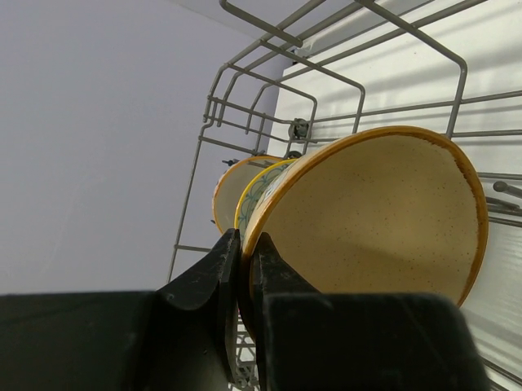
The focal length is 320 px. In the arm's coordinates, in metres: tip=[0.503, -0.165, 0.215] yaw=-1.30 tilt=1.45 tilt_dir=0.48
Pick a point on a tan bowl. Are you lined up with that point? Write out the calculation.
Tan bowl: at (375, 221)
Spot straight below the gripper: (472, 273)
Offset right in the image ≈ 0.024 m (as if seen from straight overhead; perspective puts the point's pixel left of the landing spot)
Offset up in the image ≈ 0.010 m
Image right, in the arm's axes = (cos(yaw), sin(yaw)) = (cos(-1.30), sin(-1.30)) = (0.267, -0.964)
Image up, in the arm's axes = (-sin(yaw), cos(yaw)) = (0.964, 0.267)
Move = offset right × image right + offset up × image up = 0.024 × (0.267, -0.964) + 0.010 × (0.964, 0.267) = (0.016, -0.020) m
Target = tip + move = (0.503, -0.165) + (0.016, -0.020) = (0.519, -0.185) m
Distance to move = √(0.016² + (-0.020)²) = 0.026 m
Lined up (within 0.02 m)? 0.026 ≥ 0.02, so no
